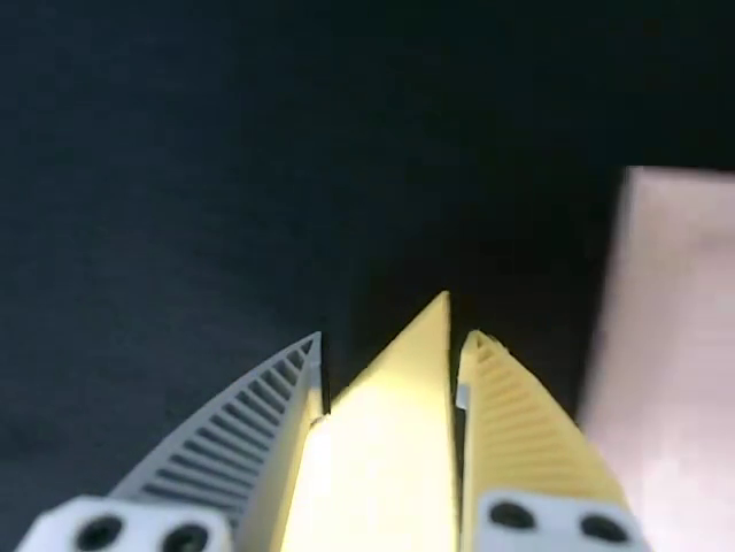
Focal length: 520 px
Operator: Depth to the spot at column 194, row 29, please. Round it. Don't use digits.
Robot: four inches
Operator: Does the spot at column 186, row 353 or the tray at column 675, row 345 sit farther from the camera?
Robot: the spot at column 186, row 353
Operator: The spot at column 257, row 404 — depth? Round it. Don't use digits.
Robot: four inches
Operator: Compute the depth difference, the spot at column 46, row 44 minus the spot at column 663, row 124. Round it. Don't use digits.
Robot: one inch
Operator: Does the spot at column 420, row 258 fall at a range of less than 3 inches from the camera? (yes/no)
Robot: no
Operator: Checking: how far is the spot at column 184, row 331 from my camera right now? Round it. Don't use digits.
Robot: five inches
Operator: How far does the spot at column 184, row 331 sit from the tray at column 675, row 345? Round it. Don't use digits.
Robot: four inches
